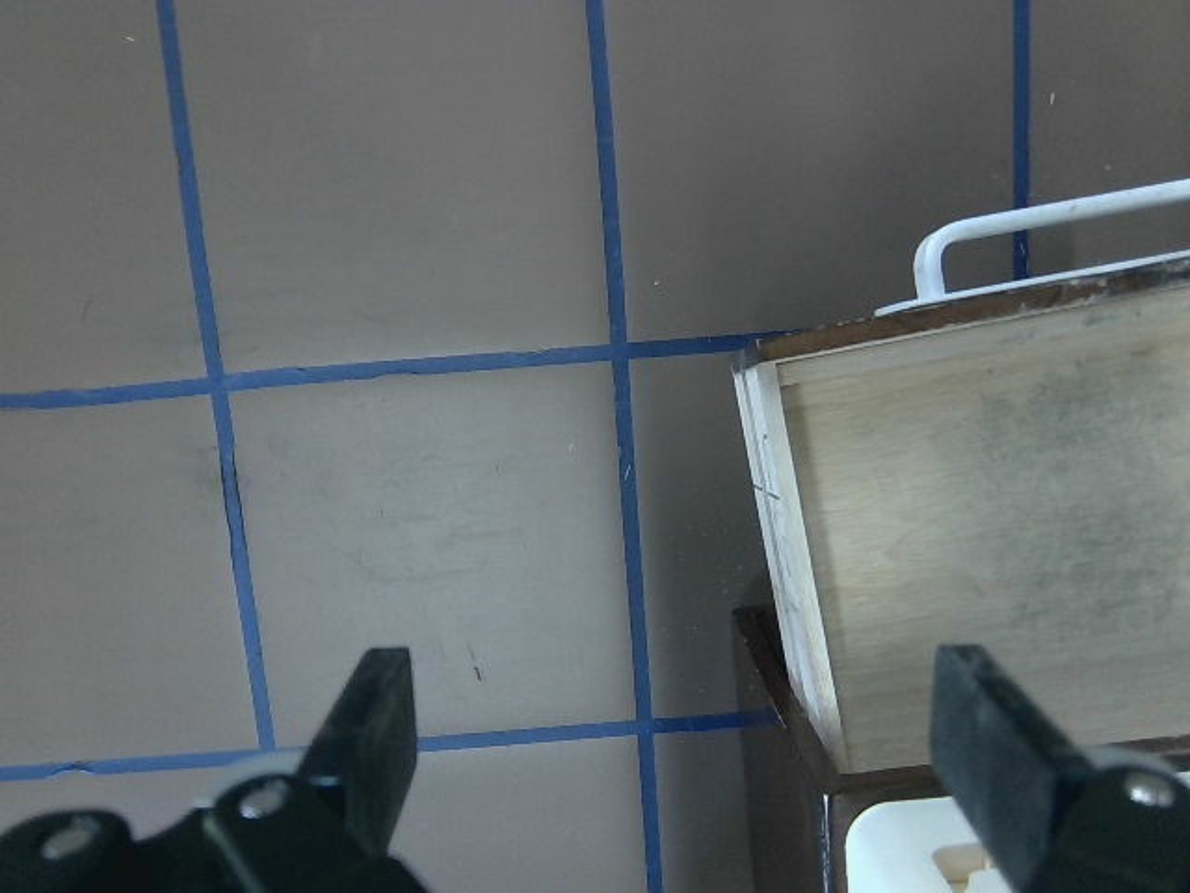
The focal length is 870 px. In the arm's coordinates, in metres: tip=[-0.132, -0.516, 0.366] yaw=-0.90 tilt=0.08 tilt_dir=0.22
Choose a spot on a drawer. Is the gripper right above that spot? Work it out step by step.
Drawer: at (984, 519)
Spot straight below the gripper: (623, 425)
Offset right in the image: about 0.167 m
Offset up in the image: about -0.033 m
Image right, in the arm's axes = (cos(yaw), sin(yaw)) = (cos(-0.90), sin(-0.90)) = (0.622, -0.783)
Image up, in the arm's axes = (-sin(yaw), cos(yaw)) = (0.783, 0.622)
Move = offset right * image right + offset up * image up = 0.167 * (0.622, -0.783) + (-0.033) * (0.783, 0.622) = (0.078, -0.151) m
New position = tip + move = (-0.132, -0.516) + (0.078, -0.151) = (-0.054, -0.667) m
Distance to move = sqrt(0.078^2 + (-0.151)^2) = 0.170 m
Lined up (within 0.02 m)? 0.170 >= 0.02, so no
